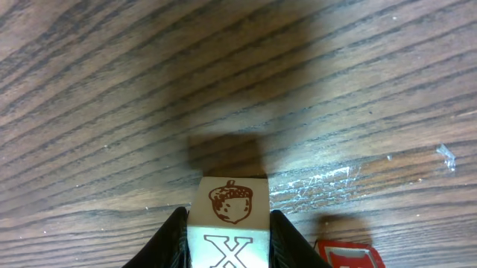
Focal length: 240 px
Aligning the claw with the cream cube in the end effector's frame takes 0.2 cm to the left and 0.5 cm up.
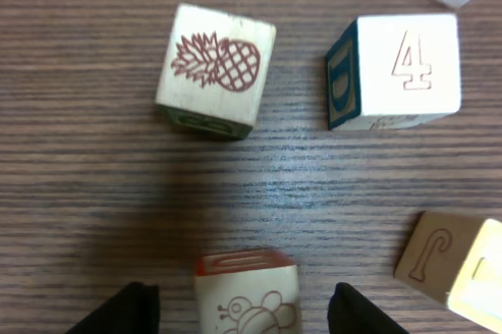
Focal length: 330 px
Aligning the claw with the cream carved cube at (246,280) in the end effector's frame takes 0.5 cm to the right and 1.2 cm up.
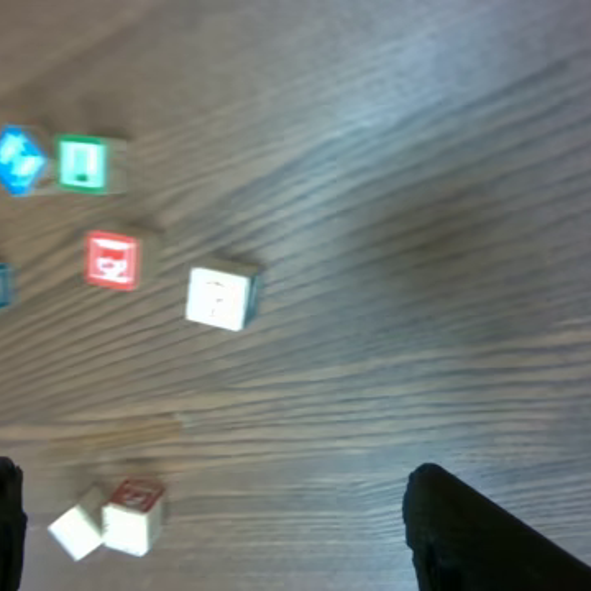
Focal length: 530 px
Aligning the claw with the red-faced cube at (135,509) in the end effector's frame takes 5.9 cm to the left and 19.4 cm down.
